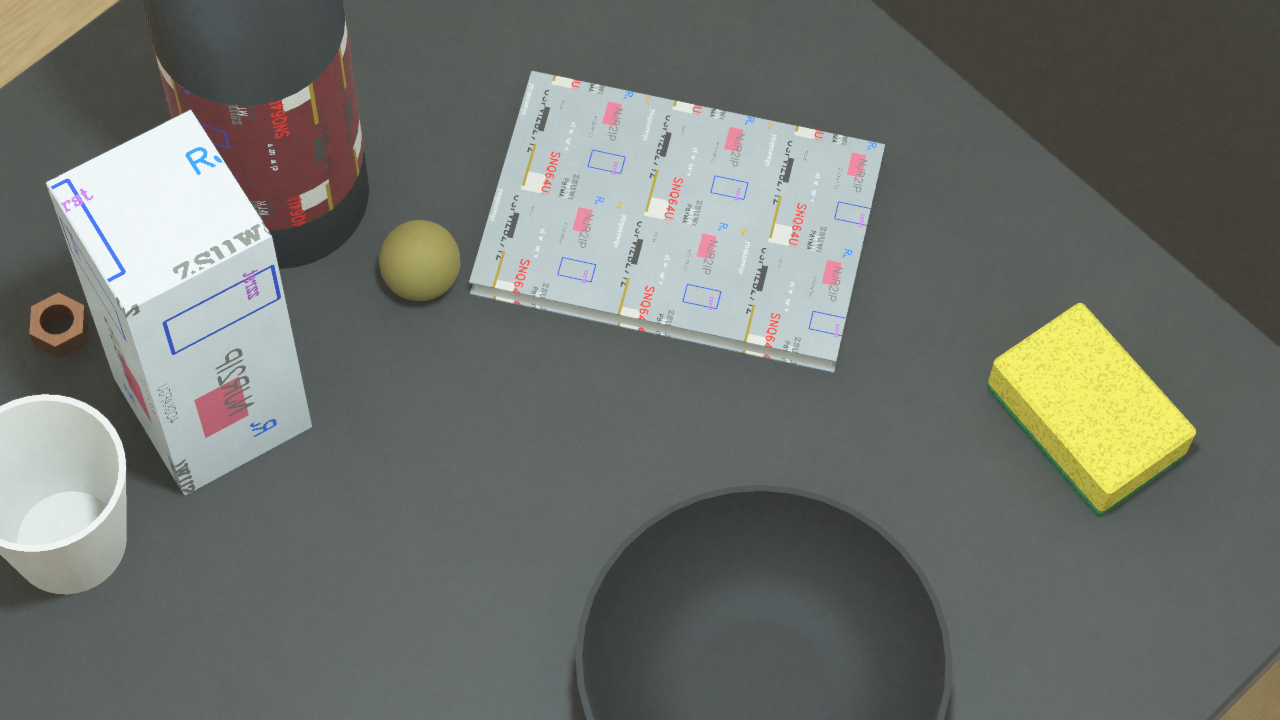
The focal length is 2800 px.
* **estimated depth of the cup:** 1.33m
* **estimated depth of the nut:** 1.37m
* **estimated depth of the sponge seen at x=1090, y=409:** 1.33m
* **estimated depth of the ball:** 1.35m
